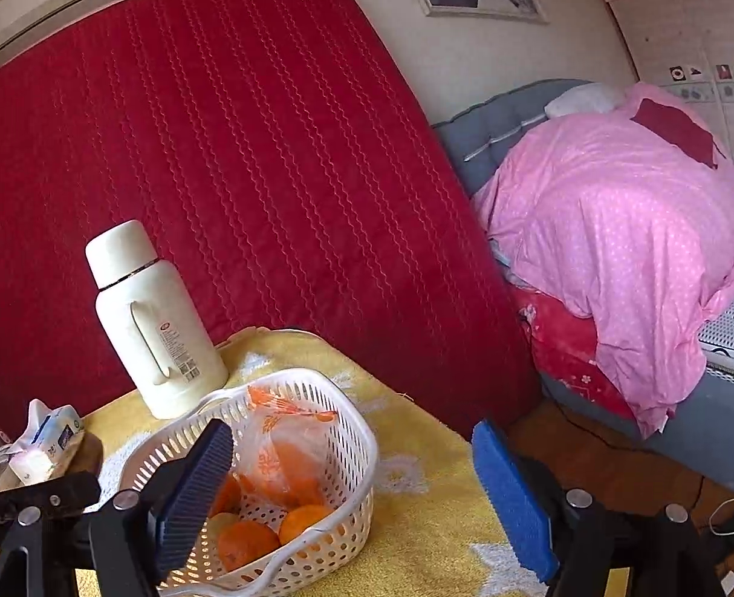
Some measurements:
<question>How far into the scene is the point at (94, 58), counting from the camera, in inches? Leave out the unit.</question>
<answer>30.1</answer>
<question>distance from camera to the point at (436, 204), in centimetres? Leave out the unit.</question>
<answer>109.8</answer>
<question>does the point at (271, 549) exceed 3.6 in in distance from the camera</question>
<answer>yes</answer>
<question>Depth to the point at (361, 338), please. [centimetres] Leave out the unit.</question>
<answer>100.5</answer>
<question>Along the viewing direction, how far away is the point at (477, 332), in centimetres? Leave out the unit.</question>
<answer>110.4</answer>
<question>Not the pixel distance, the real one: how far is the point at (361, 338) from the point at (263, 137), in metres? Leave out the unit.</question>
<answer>0.634</answer>
